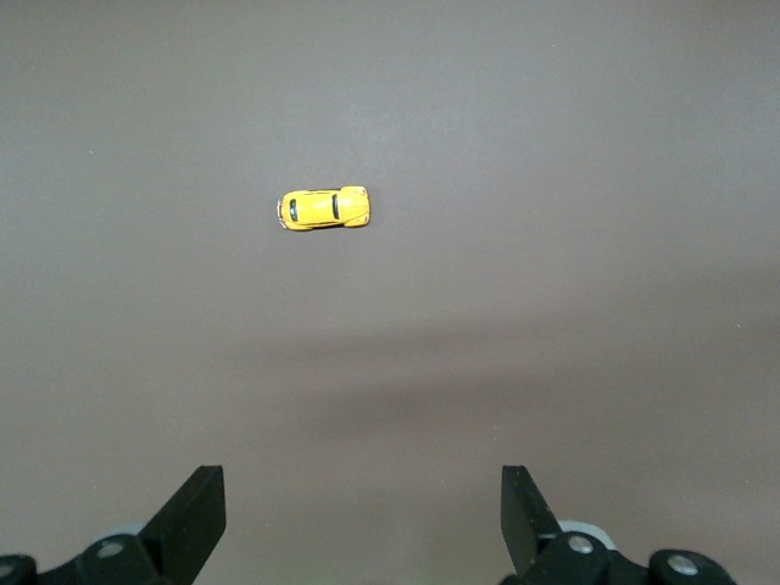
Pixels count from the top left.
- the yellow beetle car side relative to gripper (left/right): left
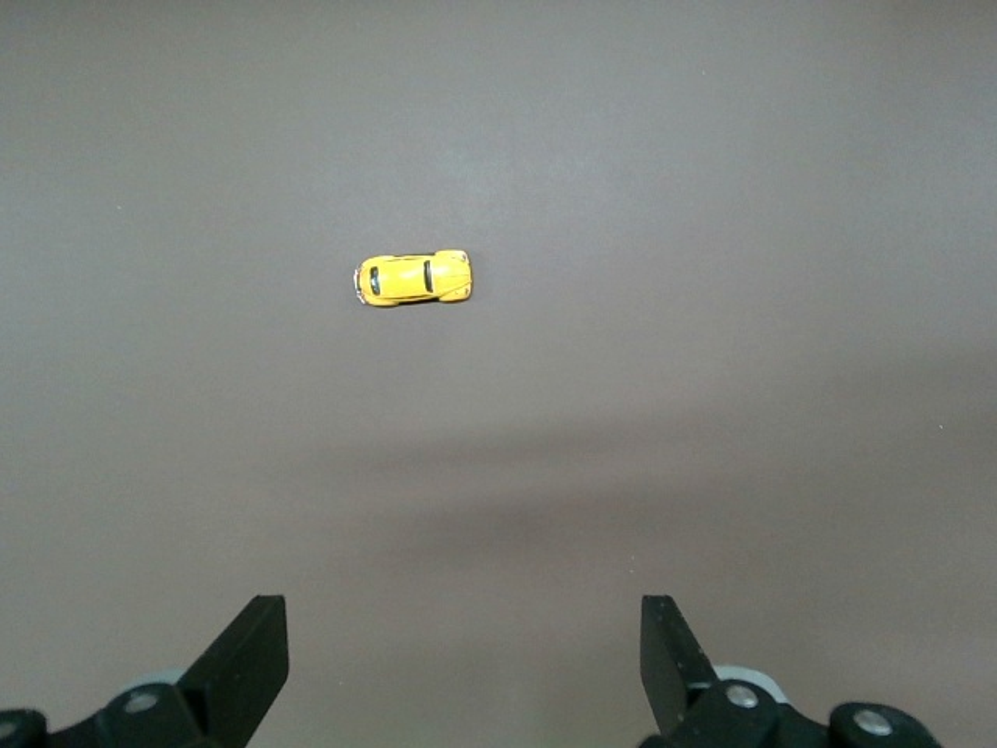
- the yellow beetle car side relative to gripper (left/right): left
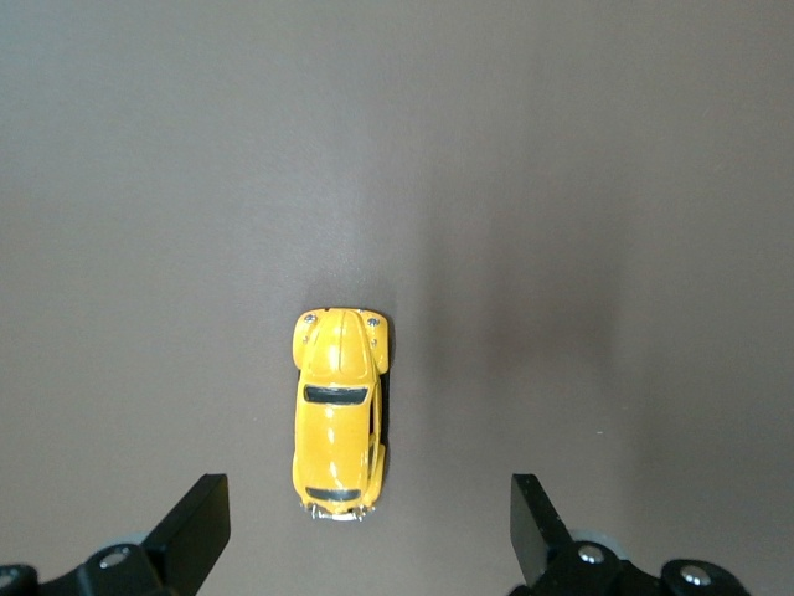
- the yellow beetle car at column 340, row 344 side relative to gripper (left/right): left
